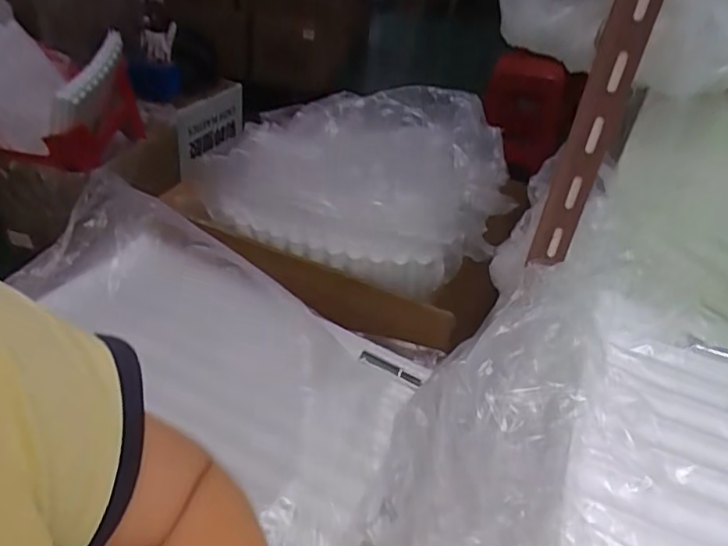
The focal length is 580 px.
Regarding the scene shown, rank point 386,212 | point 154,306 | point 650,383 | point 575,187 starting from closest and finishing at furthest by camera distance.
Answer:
point 650,383 < point 575,187 < point 154,306 < point 386,212

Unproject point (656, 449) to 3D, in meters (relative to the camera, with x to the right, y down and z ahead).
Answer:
(0.182, 0.110, 0.361)

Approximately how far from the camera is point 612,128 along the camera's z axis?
45.0 cm

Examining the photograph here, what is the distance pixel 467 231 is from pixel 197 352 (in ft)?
1.216

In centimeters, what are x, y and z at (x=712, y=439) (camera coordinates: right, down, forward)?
(23.0, 11.0, 38.2)

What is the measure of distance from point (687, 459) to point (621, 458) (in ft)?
0.154

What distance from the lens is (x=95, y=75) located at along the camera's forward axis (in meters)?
1.491

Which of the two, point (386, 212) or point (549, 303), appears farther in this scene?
point (386, 212)

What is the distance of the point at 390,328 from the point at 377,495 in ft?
0.860

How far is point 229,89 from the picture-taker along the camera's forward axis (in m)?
2.050

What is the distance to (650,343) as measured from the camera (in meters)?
0.459

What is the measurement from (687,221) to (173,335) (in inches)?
19.96

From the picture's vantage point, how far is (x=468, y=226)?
2.490 feet

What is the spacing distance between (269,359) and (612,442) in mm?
323

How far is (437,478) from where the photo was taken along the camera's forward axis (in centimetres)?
33.6

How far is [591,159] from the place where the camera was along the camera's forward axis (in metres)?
0.455

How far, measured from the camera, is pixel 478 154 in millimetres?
834

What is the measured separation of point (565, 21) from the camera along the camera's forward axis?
1.397ft

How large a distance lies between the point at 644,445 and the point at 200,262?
19.49 inches

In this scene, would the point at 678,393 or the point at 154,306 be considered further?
the point at 154,306

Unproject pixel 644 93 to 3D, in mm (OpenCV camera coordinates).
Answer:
(224, -143, 462)

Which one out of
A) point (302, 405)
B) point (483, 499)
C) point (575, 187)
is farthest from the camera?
point (302, 405)

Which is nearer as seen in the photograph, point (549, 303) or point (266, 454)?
point (549, 303)
